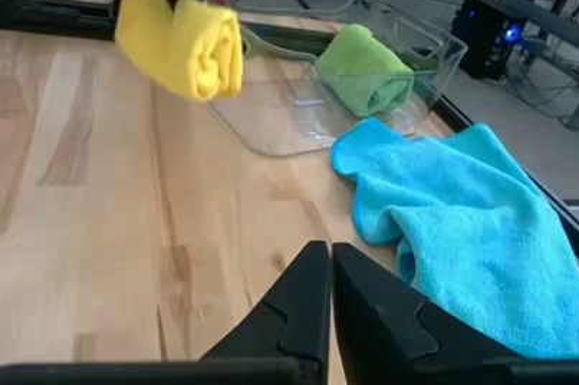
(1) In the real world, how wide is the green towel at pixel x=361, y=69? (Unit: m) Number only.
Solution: 0.102
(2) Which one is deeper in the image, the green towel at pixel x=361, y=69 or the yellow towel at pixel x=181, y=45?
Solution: green towel
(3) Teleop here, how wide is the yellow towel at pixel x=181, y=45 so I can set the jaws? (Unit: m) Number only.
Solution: 0.068
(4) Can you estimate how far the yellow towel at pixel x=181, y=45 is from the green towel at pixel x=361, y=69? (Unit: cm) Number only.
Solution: 22.8
